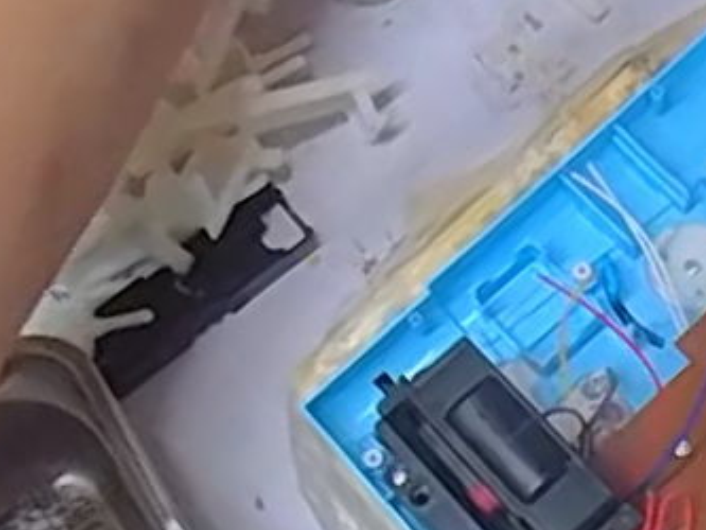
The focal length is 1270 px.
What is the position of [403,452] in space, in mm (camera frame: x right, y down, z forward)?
(12, 44, 296)

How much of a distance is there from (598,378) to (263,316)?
0.358ft

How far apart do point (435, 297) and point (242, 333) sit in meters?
0.076

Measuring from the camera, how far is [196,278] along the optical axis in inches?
14.86

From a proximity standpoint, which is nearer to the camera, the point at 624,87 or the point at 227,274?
the point at 624,87

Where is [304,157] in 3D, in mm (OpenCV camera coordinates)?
(-13, -32, 388)

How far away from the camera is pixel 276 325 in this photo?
0.373 metres

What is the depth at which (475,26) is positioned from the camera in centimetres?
39.3

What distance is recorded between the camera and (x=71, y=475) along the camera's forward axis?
36.3cm

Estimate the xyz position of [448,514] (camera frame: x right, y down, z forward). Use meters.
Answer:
(0.022, 0.057, 0.289)

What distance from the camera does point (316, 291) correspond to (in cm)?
37.5

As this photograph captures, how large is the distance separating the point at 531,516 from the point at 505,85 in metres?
0.158

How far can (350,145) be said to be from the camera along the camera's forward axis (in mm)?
388

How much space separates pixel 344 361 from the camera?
0.323 meters

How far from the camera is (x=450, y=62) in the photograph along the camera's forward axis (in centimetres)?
39.0

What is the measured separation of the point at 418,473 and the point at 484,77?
143mm

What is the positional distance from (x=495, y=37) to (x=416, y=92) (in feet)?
0.098

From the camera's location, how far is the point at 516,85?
15.06 inches

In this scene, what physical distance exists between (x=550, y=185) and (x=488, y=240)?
0.021m
